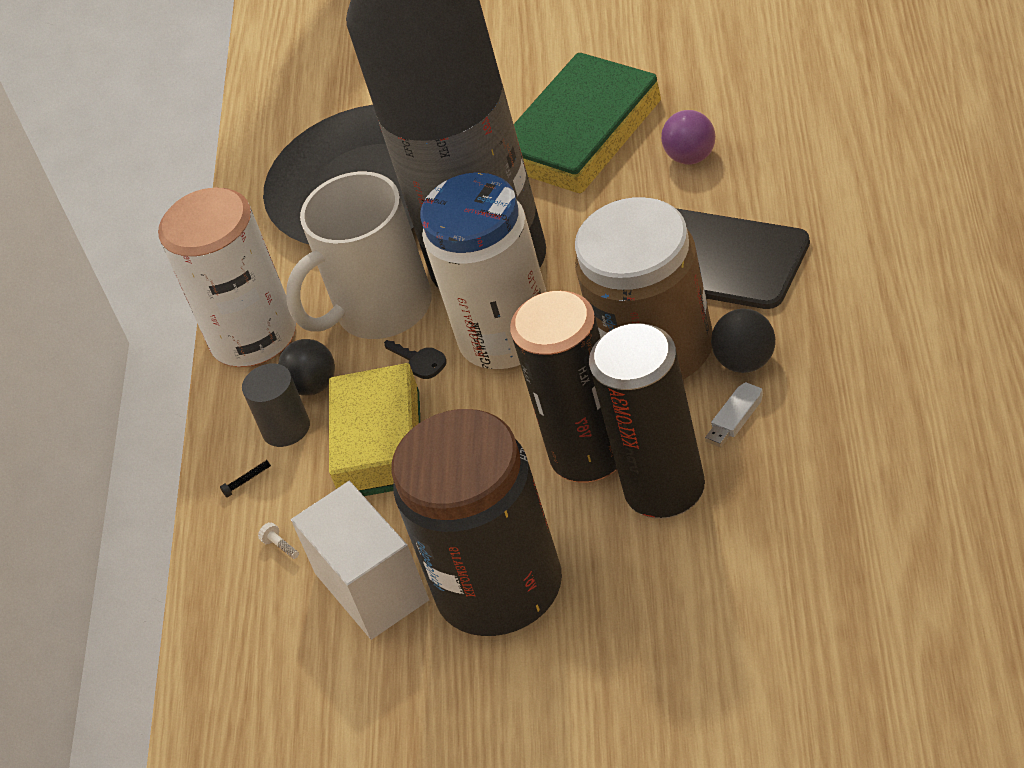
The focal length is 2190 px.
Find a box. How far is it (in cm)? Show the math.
Location: (360, 559)
Endpoints: (320, 500), (402, 618)
Apparent span = sqrt((402 - 320)^2 + (618 - 500)^2) = 144 px
True span: about 9.1 cm
Distance from the camera = focal length * true span / apparent span = 2190 * 9.1 / 144 = 138.4 cm
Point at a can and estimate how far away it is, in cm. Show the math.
Location: (648, 420)
Endpoints: (607, 431), (689, 410)
Apparent span = sqrt((689 - 607)^2 + (431 - 410)^2) = 85 px
True span: about 5.2 cm
Distance from the camera = focal length * true span / apparent span = 2190 * 5.2 / 85 = 134.0 cm
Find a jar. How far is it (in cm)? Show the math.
Location: (481, 263)
Endpoints: (458, 175), (515, 366)
Apparent span = sqrt((515 - 458)^2 + (366 - 175)^2) = 199 px
True span: about 14.0 cm
Distance from the camera = focal length * true span / apparent span = 2190 * 14.0 / 199 = 154.1 cm
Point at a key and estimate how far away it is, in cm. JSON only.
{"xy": [420, 360], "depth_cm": 153.1}
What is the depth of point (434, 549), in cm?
130.0
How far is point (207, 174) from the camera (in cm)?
269.5
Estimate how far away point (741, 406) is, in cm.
143.7
